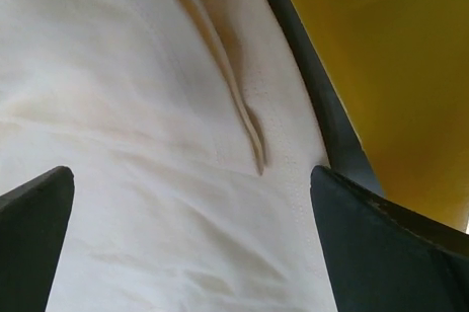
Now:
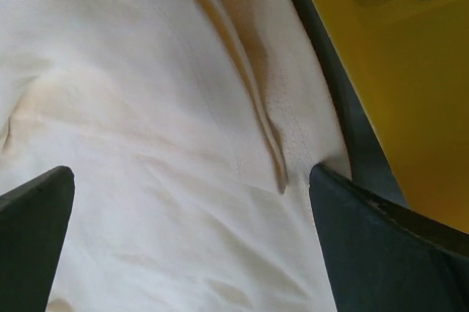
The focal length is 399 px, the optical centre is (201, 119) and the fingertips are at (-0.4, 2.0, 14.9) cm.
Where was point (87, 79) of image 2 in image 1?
[62, 79]
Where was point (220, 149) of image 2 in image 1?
[199, 138]
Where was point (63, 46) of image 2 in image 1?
[36, 47]
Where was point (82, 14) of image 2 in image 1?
[57, 14]
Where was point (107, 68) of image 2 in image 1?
[83, 66]
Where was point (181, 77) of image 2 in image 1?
[160, 69]
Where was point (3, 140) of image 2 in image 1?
out of view
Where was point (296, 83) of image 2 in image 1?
[271, 70]
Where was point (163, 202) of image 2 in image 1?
[141, 196]
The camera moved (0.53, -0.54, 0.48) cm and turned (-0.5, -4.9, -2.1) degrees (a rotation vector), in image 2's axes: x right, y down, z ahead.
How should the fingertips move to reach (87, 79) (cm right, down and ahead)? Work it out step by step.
Match in image 1: (62, 79)
Lens distortion: small
Without the rotation = (62, 79) rotated by (0.5, 4.9, 2.1) degrees = (101, 72)
Shift in x = 101 - 87 = 14 px
Pixels from centre = 101 - 201 = -100 px
Depth = (focal length * move right - pixels from centre * move ahead) / shift = (399 * 0.53 - (-100) * 0.48) / 14 = (211.47 - (-48)) / 14 = 259.47 / 14 = 18.5 cm
Right of the camera = (x - centre x) * depth / focal length = (87 - 201) * 18.5 / 399 = -5.3 cm
Down from the camera = (y - centre y) * depth / focal length = (79 - 119) * 18.5 / 399 = -1.9 cm
From the fingertips = (right, down, depth) - fingertips = (-5.3, -1.9, 18.5) - (-0.4, 2.0, 14.9) = (-4.9, -3.9, 3.6) cm
Between the fingers? no
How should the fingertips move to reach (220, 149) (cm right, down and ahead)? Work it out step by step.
Match in image 1: (199, 138)
Lens distortion: small
Without the rotation = (199, 138) rotated by (0.5, 4.9, 2.1) degrees = (233, 135)
Shift in y = 135 - 149 = -14 px
Pixels from centre = 135 - 119 = 16 px
Depth = (focal length * move down - pixels from centre * move ahead) / shift = (399 * (-0.54) - 16 * 0.48) / (-14) = (-215.46 - 7.68) / (-14) = -223.14 / (-14) = 15.9 cm
Right of the camera = (x - centre x) * depth / focal length = (220 - 201) * 15.9 / 399 = 0.8 cm
Down from the camera = (y - centre y) * depth / focal length = (149 - 119) * 15.9 / 399 = 1.2 cm
From the fingertips = (right, down, depth) - fingertips = (0.8, 1.2, 15.9) - (-0.4, 2.0, 14.9) = (1.2, -0.8, 1.0) cm
Between the fingers? maybe
